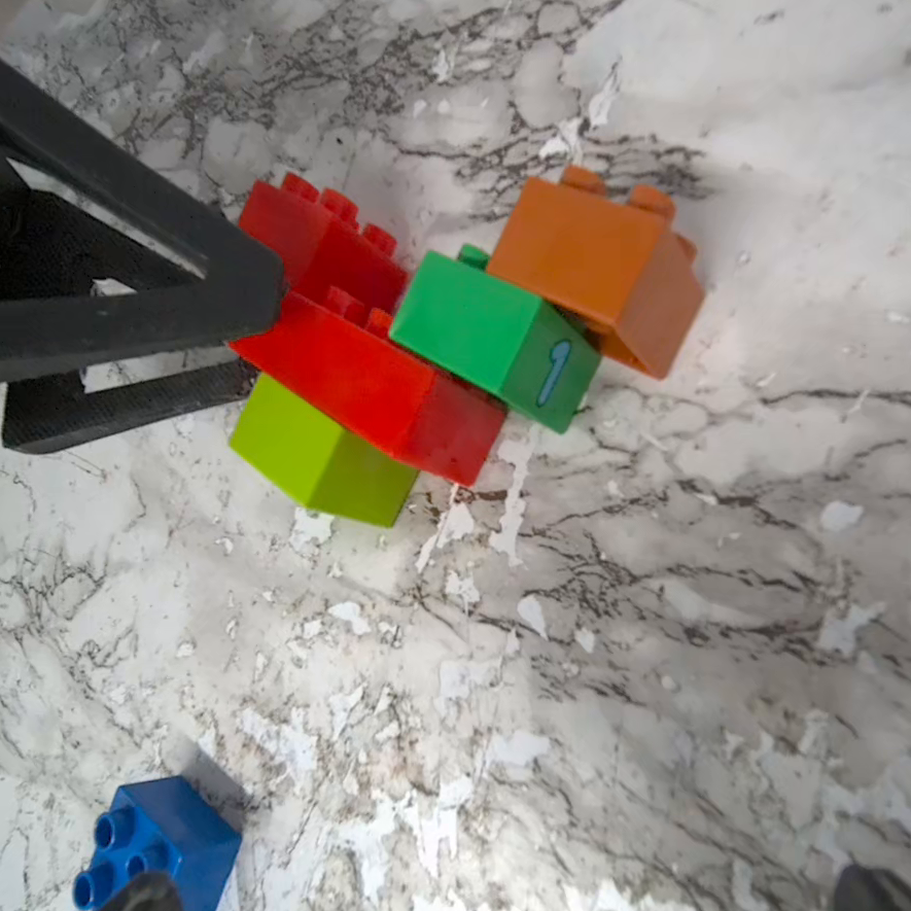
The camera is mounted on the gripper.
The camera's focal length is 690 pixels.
What is the depth value of the orange brick at 601,254? Round it.
Approx. 13 centimeters

Any idea how wide the lime green brick at 340,478 is? Round it.
Approx. 2 centimeters

Give me a length estimate for the lime green brick at 340,478. Round it.
Approx. 4 centimeters

How much distance separates the camera from the lime green brick at 340,478? Round it.
Approx. 16 centimeters

